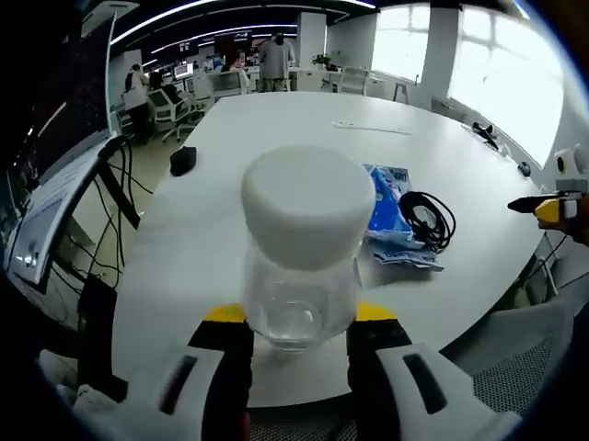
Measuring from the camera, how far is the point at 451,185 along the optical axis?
1.199ft

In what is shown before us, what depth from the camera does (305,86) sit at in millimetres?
2658

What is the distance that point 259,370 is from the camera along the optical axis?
0.458ft

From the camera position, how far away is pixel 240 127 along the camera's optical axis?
20.06 inches

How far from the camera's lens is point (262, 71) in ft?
7.153

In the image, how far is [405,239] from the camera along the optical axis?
0.203m

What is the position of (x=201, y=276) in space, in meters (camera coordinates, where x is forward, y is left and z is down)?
(0.204, 0.119, 0.069)

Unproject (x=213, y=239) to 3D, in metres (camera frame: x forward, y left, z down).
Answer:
(0.241, 0.117, 0.027)

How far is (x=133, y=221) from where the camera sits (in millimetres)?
381

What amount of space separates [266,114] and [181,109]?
2415mm

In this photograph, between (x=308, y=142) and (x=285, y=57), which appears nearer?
(x=308, y=142)

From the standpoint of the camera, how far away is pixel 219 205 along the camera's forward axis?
0.284 m

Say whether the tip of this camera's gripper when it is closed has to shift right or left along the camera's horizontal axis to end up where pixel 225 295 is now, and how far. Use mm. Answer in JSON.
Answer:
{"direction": "left", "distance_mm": 80}

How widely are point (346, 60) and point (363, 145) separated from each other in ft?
19.084

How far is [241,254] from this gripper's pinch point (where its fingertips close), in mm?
126

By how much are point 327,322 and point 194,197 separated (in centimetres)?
30.3

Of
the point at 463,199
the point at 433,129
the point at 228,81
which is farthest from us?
the point at 228,81

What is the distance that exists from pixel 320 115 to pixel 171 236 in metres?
0.587

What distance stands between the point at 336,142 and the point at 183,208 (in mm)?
368

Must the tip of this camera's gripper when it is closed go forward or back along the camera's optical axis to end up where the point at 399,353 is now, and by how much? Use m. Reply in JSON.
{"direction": "back", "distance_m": 0.073}

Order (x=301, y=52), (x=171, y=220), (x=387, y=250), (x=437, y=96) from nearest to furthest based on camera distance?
(x=387, y=250) → (x=171, y=220) → (x=437, y=96) → (x=301, y=52)

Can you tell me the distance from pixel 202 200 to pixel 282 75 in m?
2.817

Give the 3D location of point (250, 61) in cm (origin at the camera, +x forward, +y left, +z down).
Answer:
(250.8, 88.1, -280.3)

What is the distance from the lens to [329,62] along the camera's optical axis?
107.96 inches

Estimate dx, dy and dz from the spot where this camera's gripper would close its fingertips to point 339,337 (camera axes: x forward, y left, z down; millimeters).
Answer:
(41, -41, 69)

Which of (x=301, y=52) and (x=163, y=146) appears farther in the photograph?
(x=301, y=52)

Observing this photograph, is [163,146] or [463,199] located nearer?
[463,199]
